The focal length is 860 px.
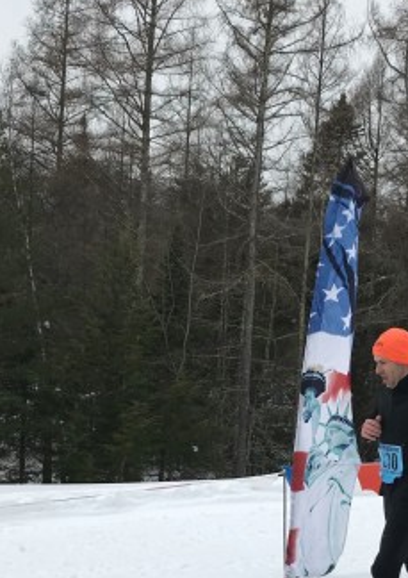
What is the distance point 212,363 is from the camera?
96.6ft

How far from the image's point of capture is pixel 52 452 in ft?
82.4

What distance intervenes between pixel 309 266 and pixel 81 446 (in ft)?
28.5

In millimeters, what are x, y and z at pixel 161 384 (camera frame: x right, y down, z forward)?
(-1301, 2901, 26188)

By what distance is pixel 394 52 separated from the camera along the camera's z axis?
28.1 meters

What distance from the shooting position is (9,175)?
92.3 ft

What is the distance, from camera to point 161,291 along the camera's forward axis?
101 ft

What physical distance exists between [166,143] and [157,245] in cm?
419

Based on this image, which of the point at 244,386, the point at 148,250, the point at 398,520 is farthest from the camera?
the point at 148,250

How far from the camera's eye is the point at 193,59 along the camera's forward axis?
26603 millimetres

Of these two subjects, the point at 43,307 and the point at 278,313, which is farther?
the point at 278,313

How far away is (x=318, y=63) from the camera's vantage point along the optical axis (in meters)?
25.7

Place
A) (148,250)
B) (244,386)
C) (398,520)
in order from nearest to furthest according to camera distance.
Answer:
(398,520)
(244,386)
(148,250)

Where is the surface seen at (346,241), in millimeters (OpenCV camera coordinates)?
(1181, -385, 7293)

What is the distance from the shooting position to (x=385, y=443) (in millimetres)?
4614

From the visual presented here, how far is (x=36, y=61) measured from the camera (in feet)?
100

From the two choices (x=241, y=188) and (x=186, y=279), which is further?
(x=186, y=279)

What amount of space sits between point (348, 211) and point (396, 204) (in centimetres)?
2214

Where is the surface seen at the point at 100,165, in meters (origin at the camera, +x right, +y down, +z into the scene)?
(-3.50, -4.16, 29.68)

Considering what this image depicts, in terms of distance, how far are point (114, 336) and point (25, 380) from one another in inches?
132

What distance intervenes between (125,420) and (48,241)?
8.77m

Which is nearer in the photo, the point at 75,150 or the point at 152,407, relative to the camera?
the point at 152,407

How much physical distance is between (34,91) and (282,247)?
11929 millimetres
